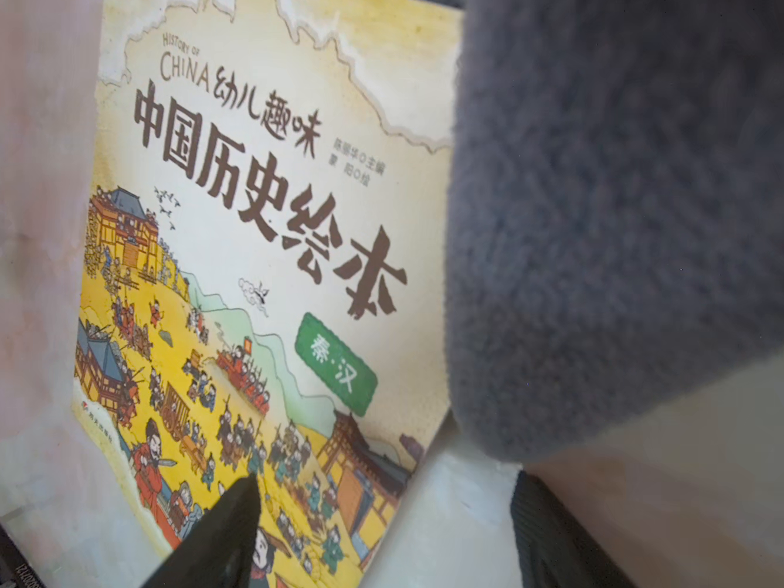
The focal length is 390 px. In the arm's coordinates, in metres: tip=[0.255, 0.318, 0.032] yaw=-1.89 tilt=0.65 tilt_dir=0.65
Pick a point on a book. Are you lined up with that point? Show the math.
Book: at (260, 342)
Going straight down, the gripper lands at: (412, 474)
Offset right in the image ≈ -0.057 m
Offset up in the image ≈ 0.027 m
Image right, in the arm's axes = (cos(yaw), sin(yaw)) = (cos(-1.89), sin(-1.89)) = (-0.314, -0.949)
Image up, in the arm's axes = (-sin(yaw), cos(yaw)) = (0.949, -0.314)
Move = offset right × image right + offset up × image up = -0.057 × (-0.314, -0.949) + 0.027 × (0.949, -0.314) = (0.044, 0.046) m
Goal = tip + move = (0.255, 0.318) + (0.044, 0.046) = (0.299, 0.364) m
Length of the move = √(0.044² + 0.046²) = 0.064 m
Lined up (within 0.02 m)? 0.064 ≥ 0.02, so no
